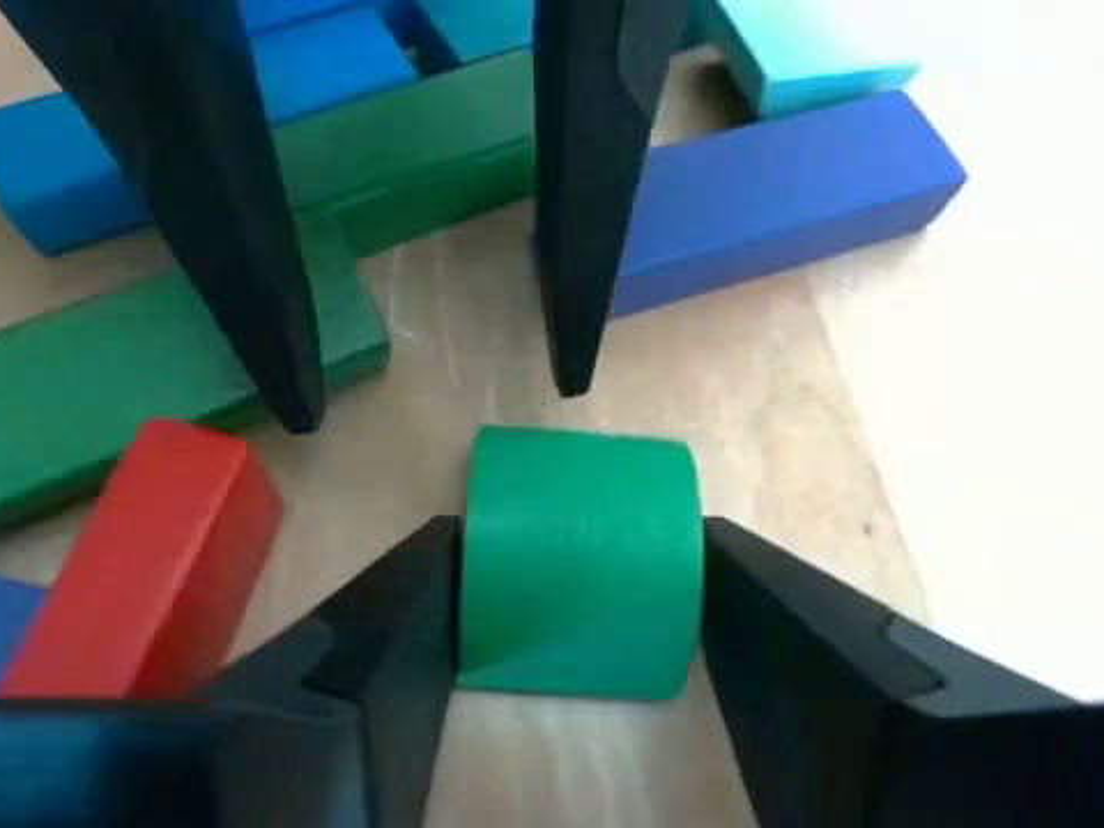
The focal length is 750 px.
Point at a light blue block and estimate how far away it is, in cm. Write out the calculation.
Pixel: (813, 58)
Opposite edges: (727, 59), (914, 59)
Span in the image = 914 - 727 = 187 px
Real span ~ 3.4 cm
Depth = focal length * real span / span in the image = 750 * 3.4 / 187 = 13.6 cm
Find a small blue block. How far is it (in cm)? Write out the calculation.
Pixel: (776, 194)
Opposite edges: (755, 124), (796, 266)
Span in the image = sqrt((796 - 755)**2 + (266 - 124)**2) = 148 px
Real span ~ 2.6 cm
Depth = focal length * real span / span in the image = 750 * 2.6 / 148 = 13.2 cm
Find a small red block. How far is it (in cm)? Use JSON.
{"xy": [143, 608], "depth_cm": 8.2}
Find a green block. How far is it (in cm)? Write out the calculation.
Pixel: (583, 525)
Opposite edges: (575, 693), (591, 436)
Span in the image = sqrt((591 - 575)**2 + (693 - 436)**2) = 257 px
Real span ~ 3.3 cm
Depth = focal length * real span / span in the image = 750 * 3.3 / 257 = 9.6 cm
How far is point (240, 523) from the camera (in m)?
0.10
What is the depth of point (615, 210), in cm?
9.0
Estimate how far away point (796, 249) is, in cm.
12.9
